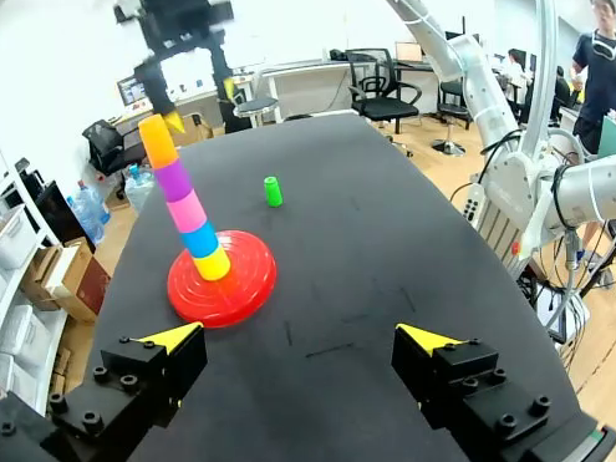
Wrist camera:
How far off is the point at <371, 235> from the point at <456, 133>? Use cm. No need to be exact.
287 centimetres

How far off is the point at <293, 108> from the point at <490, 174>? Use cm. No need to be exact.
251 centimetres

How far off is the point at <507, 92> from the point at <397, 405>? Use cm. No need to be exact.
374 centimetres

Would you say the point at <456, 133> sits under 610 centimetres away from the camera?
yes

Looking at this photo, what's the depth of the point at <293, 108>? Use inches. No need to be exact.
104 inches

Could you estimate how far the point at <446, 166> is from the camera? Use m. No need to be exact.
1.97 metres

